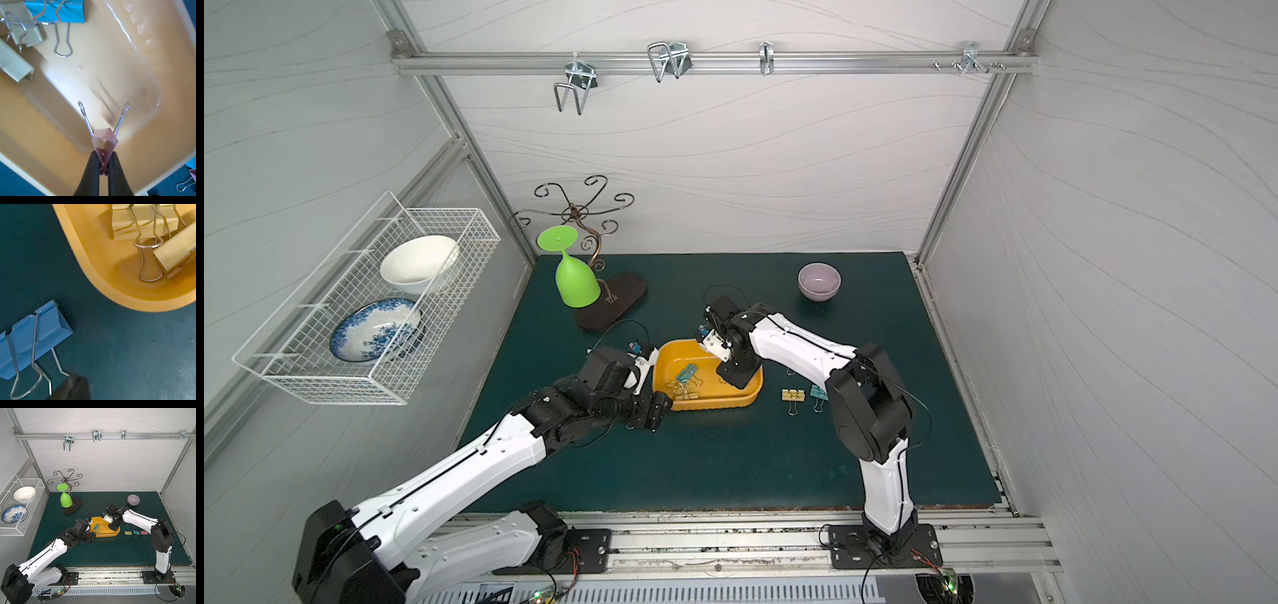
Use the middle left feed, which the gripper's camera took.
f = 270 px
### Check if the spot at 180,240 is closer to camera than the spot at 84,372. Answer yes or no.
yes

### What is the distance between the camera and the blue clip at pixel 28,345? In cm, please.
approximately 22.2 cm

### Quick check: how far is the spot at 84,372 from the spot at 109,391? In cm, please.
approximately 2.3 cm

### How far is the spot at 171,327 located from the spot at 180,240? In cm, please.
approximately 6.7 cm

### is the camera less than 10 cm away from the spot at 76,340
Answer yes or no.
no

### Measure how far the spot at 76,340 and the blue clip at pixel 28,345 are from each other. In cm, please.
approximately 3.2 cm

### How far from the camera would you say the spot at 109,391 is? In cm, please.
approximately 22.8 cm

